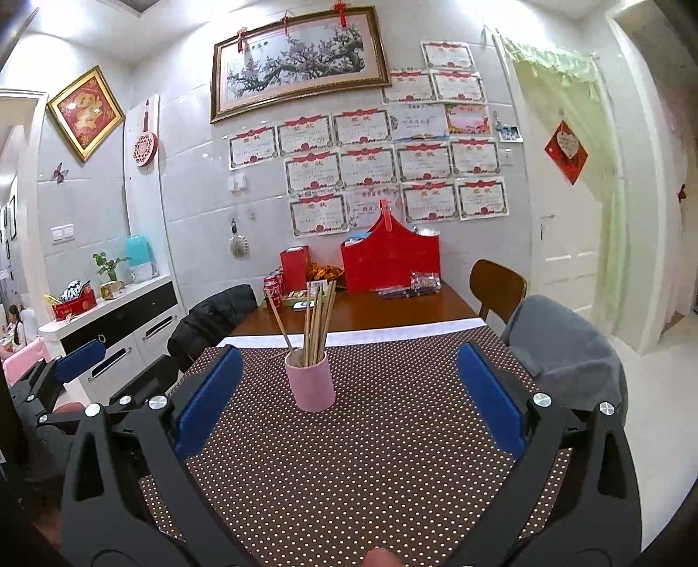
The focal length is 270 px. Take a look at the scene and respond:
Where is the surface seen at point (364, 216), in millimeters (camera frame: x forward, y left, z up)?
(1268, -67, 248)

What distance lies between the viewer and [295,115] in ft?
3.83

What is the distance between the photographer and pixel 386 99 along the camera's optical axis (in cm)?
111.9

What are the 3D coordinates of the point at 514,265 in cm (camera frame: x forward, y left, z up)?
(126.3, -88.5, 2.0)

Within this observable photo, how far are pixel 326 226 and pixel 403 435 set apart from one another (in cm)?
104.8

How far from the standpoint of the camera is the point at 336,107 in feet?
3.76

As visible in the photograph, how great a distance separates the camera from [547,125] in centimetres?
113.6

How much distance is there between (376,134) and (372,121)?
0.07 meters

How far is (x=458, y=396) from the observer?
0.45 metres

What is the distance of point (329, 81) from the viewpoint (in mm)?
1102

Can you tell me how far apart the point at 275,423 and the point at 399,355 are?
0.33 m

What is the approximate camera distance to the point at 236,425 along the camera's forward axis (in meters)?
0.43

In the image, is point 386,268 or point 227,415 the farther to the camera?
point 386,268

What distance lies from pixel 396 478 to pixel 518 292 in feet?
2.37

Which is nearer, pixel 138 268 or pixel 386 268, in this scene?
pixel 386 268

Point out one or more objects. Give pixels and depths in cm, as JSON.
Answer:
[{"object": "grey-draped chair", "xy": [562, 348], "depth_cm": 45.3}]

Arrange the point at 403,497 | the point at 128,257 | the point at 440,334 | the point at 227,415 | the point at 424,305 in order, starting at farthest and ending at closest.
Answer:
1. the point at 128,257
2. the point at 424,305
3. the point at 440,334
4. the point at 227,415
5. the point at 403,497

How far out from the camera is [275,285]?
40.67 inches
